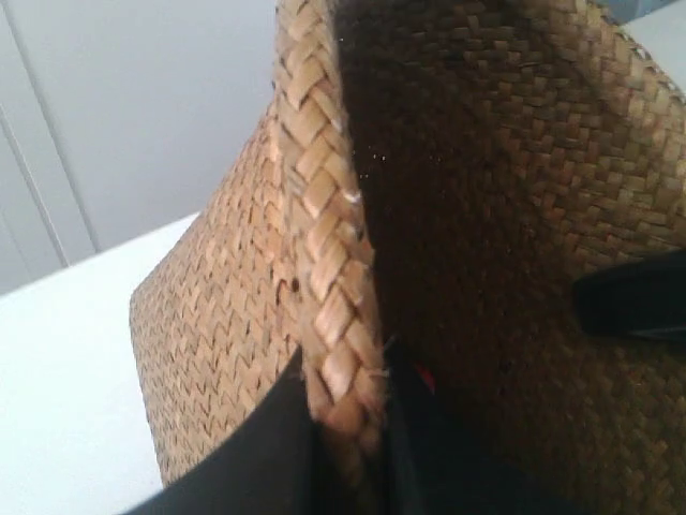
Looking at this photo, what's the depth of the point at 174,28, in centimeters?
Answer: Roughly 59.8 centimeters.
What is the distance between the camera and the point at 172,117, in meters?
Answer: About 0.643 meters from the camera.
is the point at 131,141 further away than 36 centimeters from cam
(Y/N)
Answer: Y
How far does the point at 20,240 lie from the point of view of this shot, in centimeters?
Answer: Somewhere near 60.6 centimeters.
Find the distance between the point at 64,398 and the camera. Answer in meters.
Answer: The depth is 0.484 meters.
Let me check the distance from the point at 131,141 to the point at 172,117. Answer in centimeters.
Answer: The distance is about 5.5 centimeters.
